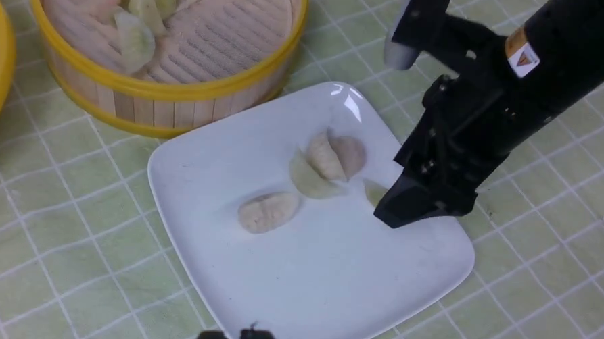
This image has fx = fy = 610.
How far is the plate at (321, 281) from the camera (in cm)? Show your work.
Physical size ≈ 23.6 cm
Opposite edges: (254, 108), (369, 338)
Apparent size = √((369 - 254)² + (338 - 108)²) = 257 px
Depth = focal length × physical size / apparent size = 610 × 23.6 / 257 = 56.0 cm
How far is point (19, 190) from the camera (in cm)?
53.7
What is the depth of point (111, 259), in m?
0.518
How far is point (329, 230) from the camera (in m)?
0.547
